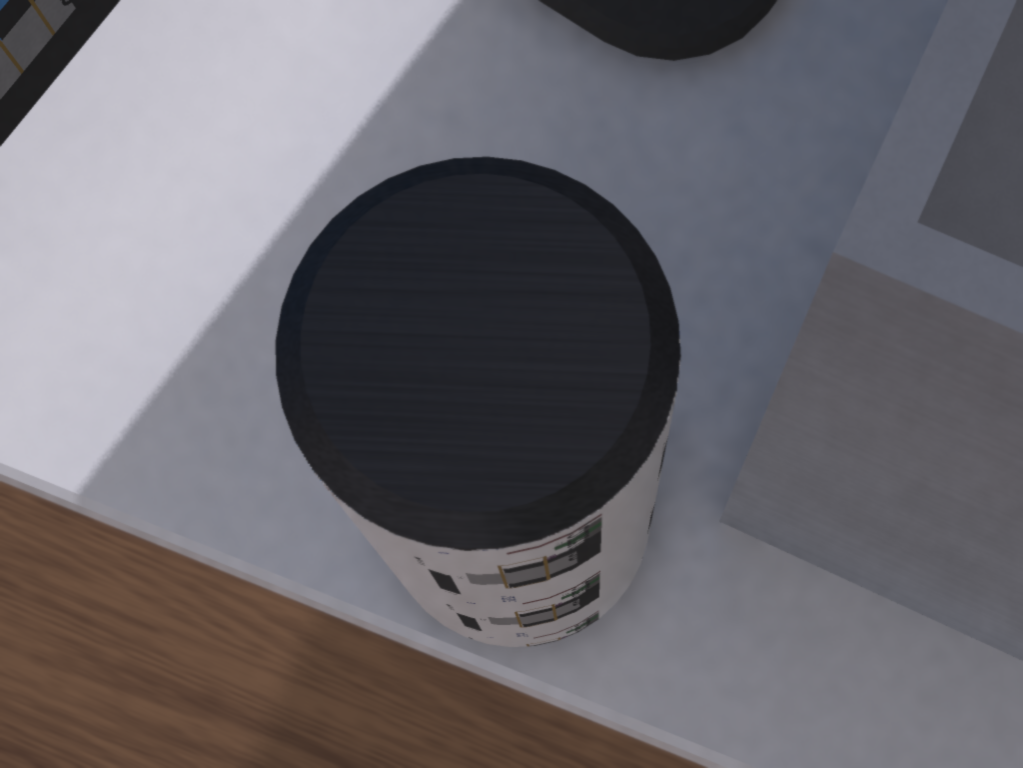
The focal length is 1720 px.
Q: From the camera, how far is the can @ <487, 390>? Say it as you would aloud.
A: Nine inches
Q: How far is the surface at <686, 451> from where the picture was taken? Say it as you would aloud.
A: Fourteen inches
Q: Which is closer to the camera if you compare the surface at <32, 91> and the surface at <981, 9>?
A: The surface at <981, 9>
